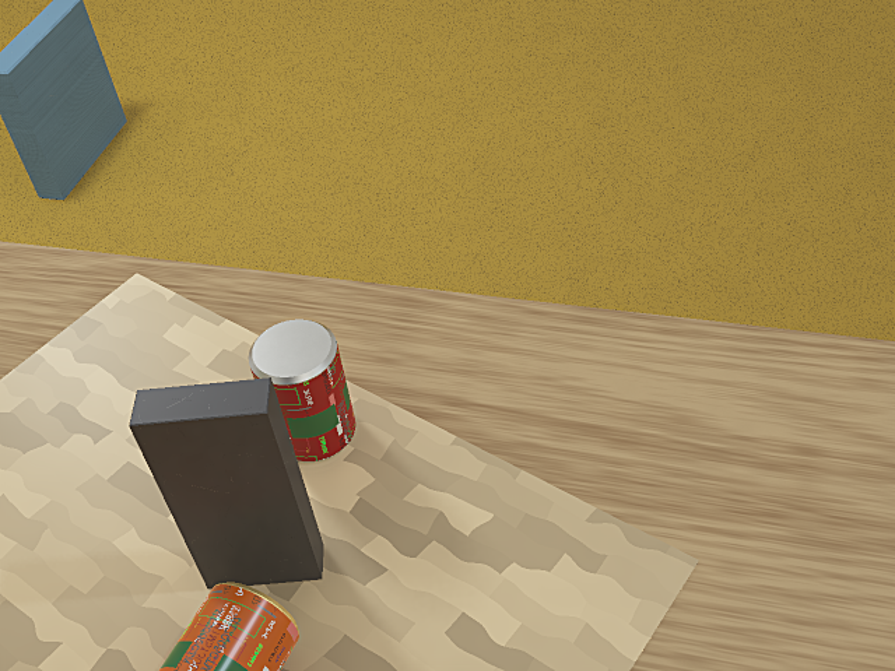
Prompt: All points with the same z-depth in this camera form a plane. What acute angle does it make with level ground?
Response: About 45 deg

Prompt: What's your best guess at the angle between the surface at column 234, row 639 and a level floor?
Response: About 22 deg

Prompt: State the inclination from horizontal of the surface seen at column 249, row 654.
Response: About 45 deg

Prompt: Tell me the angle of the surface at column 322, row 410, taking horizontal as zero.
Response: About 90 deg

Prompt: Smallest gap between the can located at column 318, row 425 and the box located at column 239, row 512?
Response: About 8.5 centimeters

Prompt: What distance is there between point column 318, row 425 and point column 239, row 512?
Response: About 13.6 centimeters

